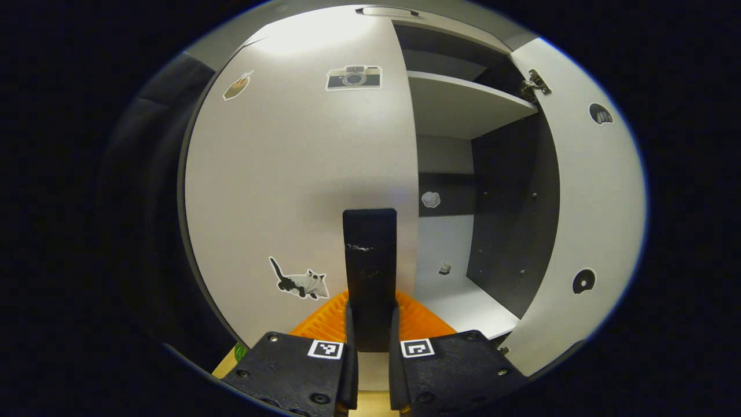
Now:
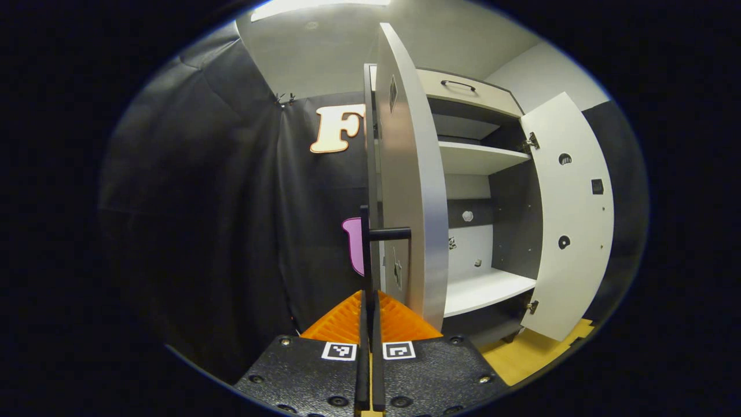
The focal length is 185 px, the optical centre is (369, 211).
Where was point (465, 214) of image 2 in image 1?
[427, 197]
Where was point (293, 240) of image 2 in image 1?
hidden
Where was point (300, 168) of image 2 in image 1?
hidden
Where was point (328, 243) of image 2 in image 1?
hidden
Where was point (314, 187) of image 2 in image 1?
hidden
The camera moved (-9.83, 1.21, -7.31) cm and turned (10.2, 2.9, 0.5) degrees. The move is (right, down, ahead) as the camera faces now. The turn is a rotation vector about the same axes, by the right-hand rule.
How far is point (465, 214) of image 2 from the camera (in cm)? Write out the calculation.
In image 1: (427, 197)
Lens distortion: too large to triangulate
Estimated depth ≈ 26.3 cm
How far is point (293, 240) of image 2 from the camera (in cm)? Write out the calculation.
In image 1: hidden, so can't triangulate
Estimated depth ≈ 31.2 cm
